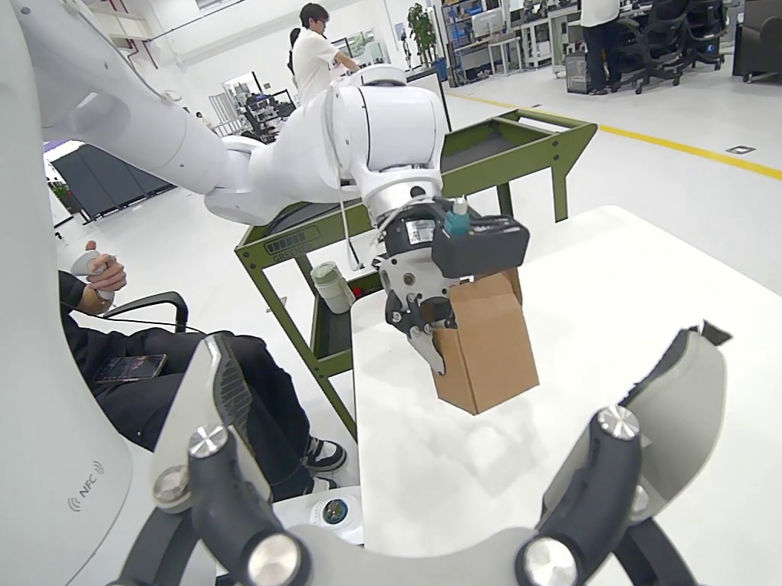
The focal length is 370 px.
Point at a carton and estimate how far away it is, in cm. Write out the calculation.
Pixel: (487, 353)
Edge pixels: (439, 353), (527, 334)
Span in pixels = sqrt((527 - 439)^2 + (353 - 334)^2) = 90 px
Real span ≈ 8.5 cm
Distance = focal length * real span / span in pixels = 370 * 8.5 / 90 = 34.9 cm
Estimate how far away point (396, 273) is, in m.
0.34
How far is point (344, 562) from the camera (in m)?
0.06
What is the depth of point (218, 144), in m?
0.43
